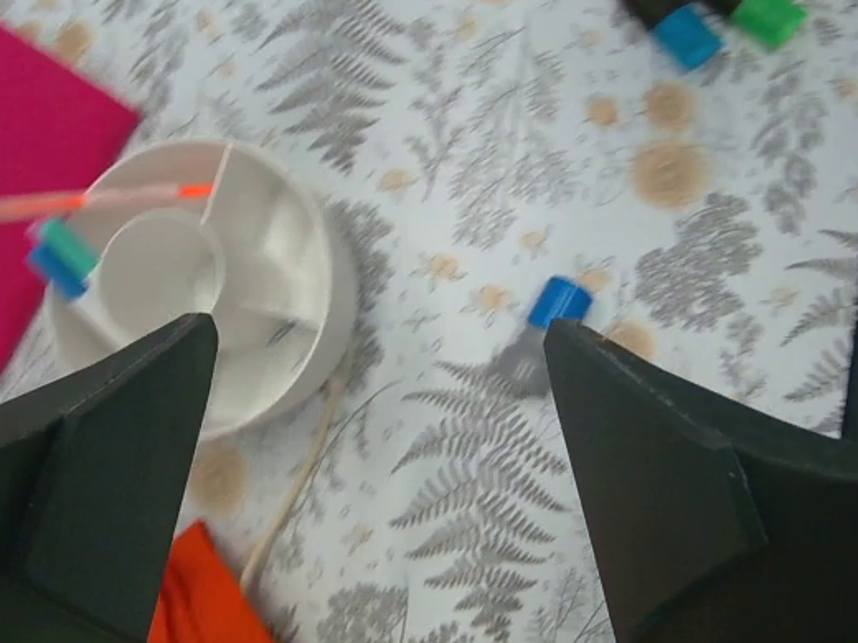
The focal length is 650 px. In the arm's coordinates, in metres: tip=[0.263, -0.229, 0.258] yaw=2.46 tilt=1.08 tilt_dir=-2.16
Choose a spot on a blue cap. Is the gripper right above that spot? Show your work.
Blue cap: at (565, 300)
Going straight down, the gripper lands at: (450, 363)
Gap right in the image ≈ 0.064 m
Gap up in the image ≈ 0.032 m
Image right, in the arm's axes = (cos(yaw), sin(yaw)) = (cos(2.46), sin(2.46)) = (-0.777, 0.630)
Image up, in the arm's axes = (-sin(yaw), cos(yaw)) = (-0.630, -0.777)
Move = gap right × image right + gap up × image up = 0.064 × (-0.777, 0.630) + 0.032 × (-0.630, -0.777) = (-0.070, 0.015) m
Goal = tip + move = (0.263, -0.229) + (-0.070, 0.015) = (0.193, -0.214) m
Length of the move = √((-0.070)² + 0.015²) = 0.072 m
Lined up (within 0.02 m)? 0.072 ≥ 0.02, so no
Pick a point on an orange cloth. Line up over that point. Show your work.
Orange cloth: at (202, 609)
Going straight down, the gripper lands at: (450, 363)
Gap right in the image ≈ -0.136 m
Gap up in the image ≈ -0.136 m
Image right, in the arm's axes = (cos(yaw), sin(yaw)) = (cos(2.46), sin(2.46)) = (-0.777, 0.630)
Image up, in the arm's axes = (-sin(yaw), cos(yaw)) = (-0.630, -0.777)
Move = gap right × image right + gap up × image up = -0.136 × (-0.777, 0.630) + (-0.136) × (-0.630, -0.777) = (0.191, 0.020) m
Goal = tip + move = (0.263, -0.229) + (0.191, 0.020) = (0.454, -0.209) m
Length of the move = √(0.191² + 0.020²) = 0.192 m
Lined up already (within 0.02 m)? 0.192 ≥ 0.02, so no
